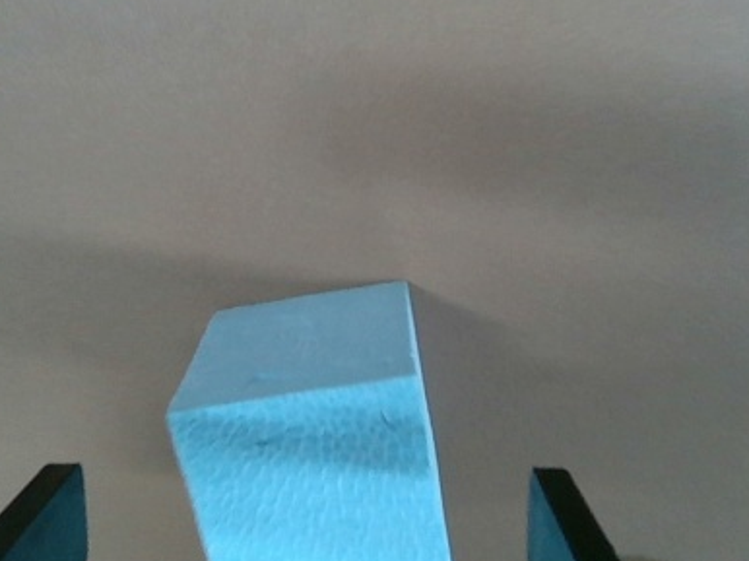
Prompt: How far is the blue cube in front of your fingers, counting only the direction they point, in m?
Response: 0.013

Prompt: Looking at the wrist camera feed, what's the up/down separation between the blue cube and the gripper's pointing line, in m? Use signs: + is up.
Response: +0.003

